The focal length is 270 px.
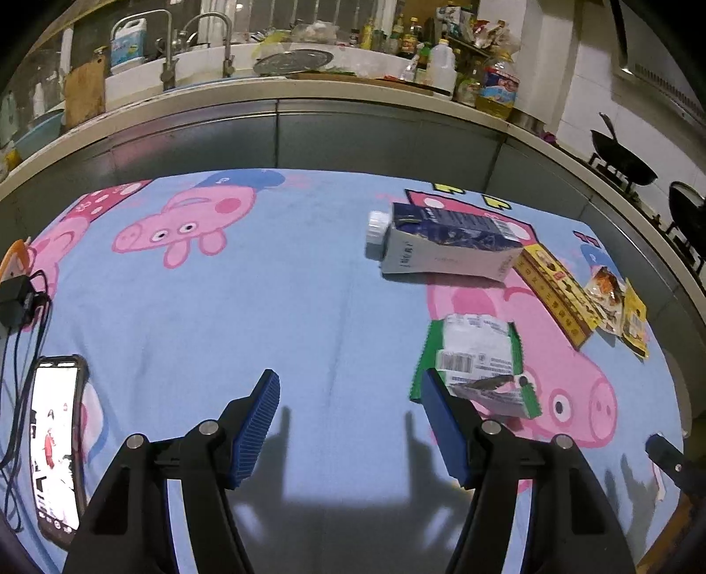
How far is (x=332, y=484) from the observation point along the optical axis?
0.125 metres

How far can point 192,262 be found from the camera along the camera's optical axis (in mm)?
214

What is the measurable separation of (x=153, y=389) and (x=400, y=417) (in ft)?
0.534

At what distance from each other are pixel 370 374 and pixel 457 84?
1.175 meters

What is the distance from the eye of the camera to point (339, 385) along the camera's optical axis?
6.43 inches

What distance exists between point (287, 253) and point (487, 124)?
85.0cm

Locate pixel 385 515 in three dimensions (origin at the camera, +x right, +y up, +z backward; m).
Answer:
(0.020, -0.117, -0.115)

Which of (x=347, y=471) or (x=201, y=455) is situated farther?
(x=347, y=471)

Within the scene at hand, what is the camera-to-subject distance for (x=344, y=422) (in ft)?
0.487

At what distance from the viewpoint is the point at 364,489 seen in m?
0.125

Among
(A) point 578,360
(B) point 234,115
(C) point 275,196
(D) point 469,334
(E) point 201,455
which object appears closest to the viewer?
(E) point 201,455

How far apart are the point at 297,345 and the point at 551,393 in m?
0.207

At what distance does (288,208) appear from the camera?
28.2cm

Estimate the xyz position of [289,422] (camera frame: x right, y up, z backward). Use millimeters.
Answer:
(-35, -69, -144)

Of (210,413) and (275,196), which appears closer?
(210,413)

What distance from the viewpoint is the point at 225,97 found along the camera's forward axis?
38.9 centimetres

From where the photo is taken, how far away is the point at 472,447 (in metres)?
0.069
